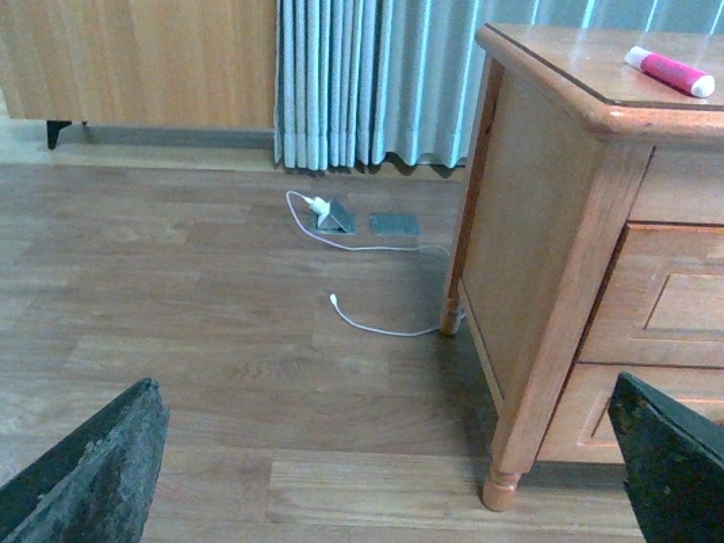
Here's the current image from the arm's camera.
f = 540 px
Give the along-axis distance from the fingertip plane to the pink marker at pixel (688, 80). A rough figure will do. 14 in
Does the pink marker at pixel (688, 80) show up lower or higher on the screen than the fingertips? Higher
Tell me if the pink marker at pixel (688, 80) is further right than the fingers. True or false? True
